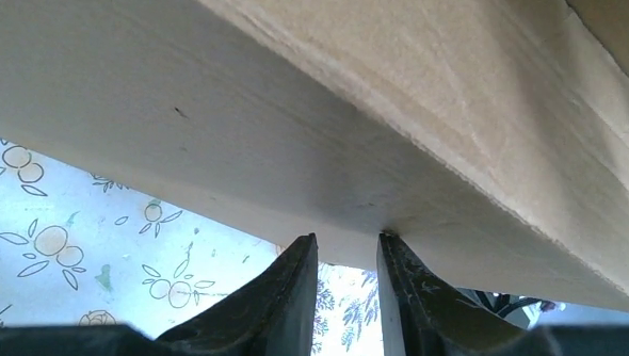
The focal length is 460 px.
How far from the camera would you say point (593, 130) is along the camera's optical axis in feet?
0.40

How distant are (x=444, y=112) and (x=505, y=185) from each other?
24mm

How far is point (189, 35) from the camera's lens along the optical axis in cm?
6.9

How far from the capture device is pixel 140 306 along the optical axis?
0.22 meters

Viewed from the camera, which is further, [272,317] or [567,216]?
[567,216]

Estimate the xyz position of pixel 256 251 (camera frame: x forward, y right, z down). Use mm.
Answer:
(257, -31, 40)

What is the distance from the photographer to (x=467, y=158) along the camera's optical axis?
0.09 metres

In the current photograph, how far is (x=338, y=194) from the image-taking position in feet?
0.39

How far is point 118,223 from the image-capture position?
0.22 m

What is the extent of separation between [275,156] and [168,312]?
15.1 cm

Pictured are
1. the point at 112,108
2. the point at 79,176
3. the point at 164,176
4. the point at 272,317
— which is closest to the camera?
the point at 272,317

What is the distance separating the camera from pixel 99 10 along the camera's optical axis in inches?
2.74

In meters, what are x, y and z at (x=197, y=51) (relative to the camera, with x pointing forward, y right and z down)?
(0.073, -0.018, -0.019)

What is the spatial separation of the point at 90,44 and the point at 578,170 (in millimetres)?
115

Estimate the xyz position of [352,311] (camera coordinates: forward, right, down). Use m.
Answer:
(0.291, 0.025, 0.086)

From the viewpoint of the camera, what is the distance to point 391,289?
0.336 ft

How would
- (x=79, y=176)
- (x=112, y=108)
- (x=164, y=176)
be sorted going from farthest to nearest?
(x=79, y=176) → (x=164, y=176) → (x=112, y=108)

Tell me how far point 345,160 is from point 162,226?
0.16m

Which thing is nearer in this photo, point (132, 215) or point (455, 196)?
point (455, 196)

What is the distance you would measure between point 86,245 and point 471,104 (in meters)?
0.18

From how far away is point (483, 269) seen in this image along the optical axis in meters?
0.15

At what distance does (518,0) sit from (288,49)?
0.220ft
